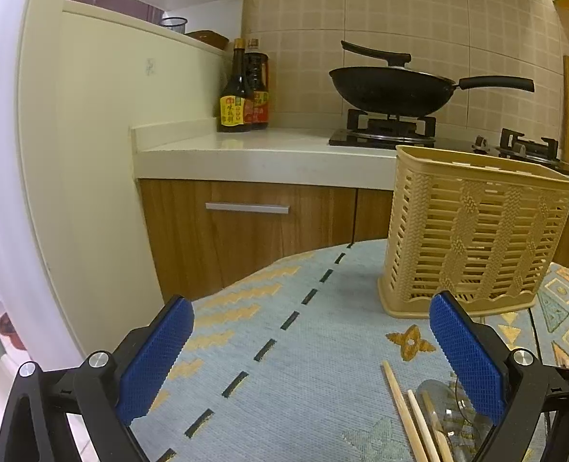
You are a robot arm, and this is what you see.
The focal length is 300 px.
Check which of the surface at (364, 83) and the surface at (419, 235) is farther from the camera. The more distant is the surface at (364, 83).
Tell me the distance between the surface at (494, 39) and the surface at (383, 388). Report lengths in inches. Approximately 45.7 in.
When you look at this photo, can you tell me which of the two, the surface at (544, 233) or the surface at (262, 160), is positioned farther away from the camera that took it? Farther: the surface at (262, 160)
